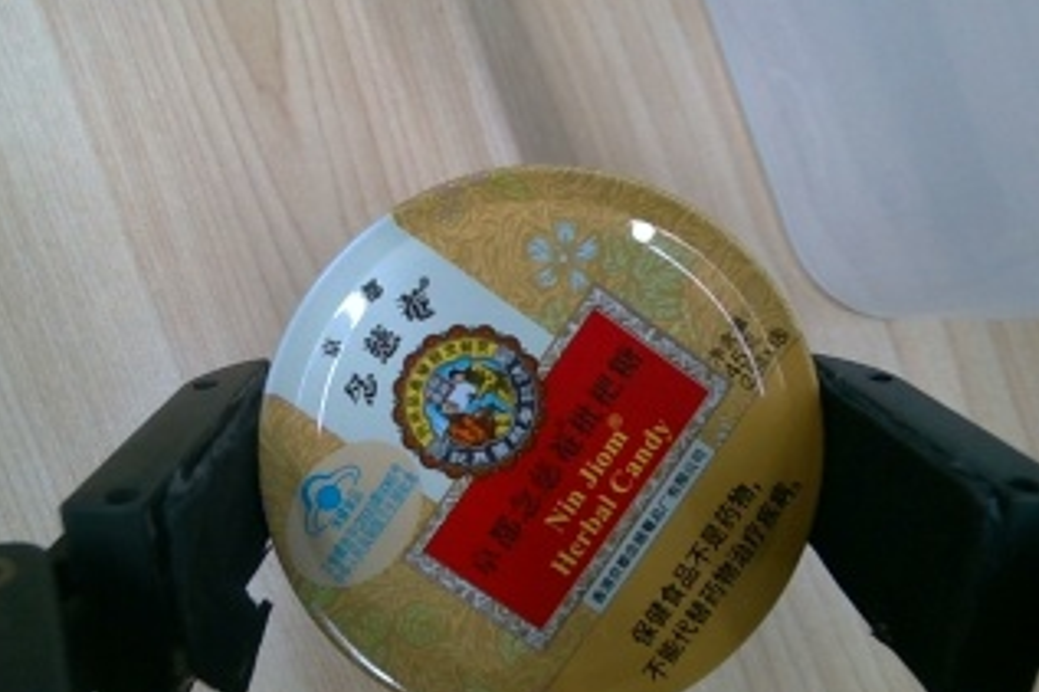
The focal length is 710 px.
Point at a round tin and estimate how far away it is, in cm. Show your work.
Position in the image: (545, 421)
Opposite edges: (263, 447), (821, 447)
Size in the image = 821 − 263 = 558 px
Actual size ≈ 6.6 cm
Depth = focal length × actual size / size in the image = 710 × 6.6 / 558 = 8.4 cm
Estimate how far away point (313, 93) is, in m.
0.150
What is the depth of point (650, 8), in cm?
15.7
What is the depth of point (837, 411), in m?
0.084
